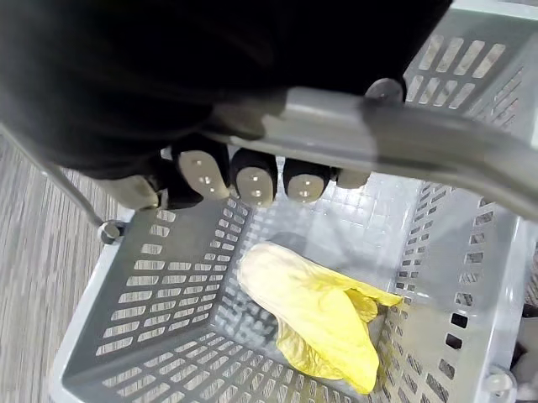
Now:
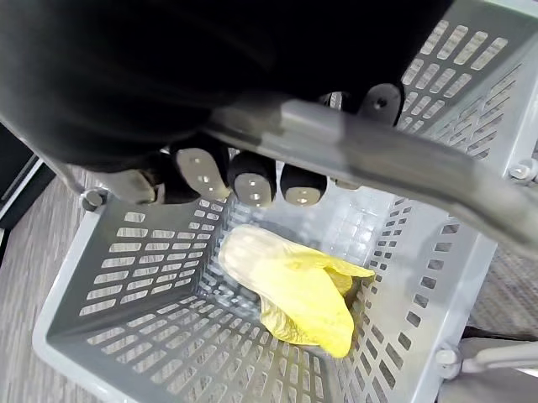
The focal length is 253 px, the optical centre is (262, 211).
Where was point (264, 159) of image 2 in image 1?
on the gripper
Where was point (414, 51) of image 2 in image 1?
on the gripper
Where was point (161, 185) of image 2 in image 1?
on the gripper
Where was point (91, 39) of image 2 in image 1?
on the gripper
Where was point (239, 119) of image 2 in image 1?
on the gripper
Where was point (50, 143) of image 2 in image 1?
on the gripper
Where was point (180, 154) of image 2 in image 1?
on the gripper
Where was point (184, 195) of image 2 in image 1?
on the gripper
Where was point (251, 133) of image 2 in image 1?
on the gripper
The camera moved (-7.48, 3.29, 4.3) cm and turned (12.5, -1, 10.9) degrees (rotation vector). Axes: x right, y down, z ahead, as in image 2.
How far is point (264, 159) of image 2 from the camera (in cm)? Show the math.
Same point in image 1: it moves with the camera, so can't triangulate
Depth ≈ 8.0 cm
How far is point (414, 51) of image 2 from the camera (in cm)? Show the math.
Same point in image 1: it moves with the camera, so can't triangulate
Depth ≈ 5.5 cm
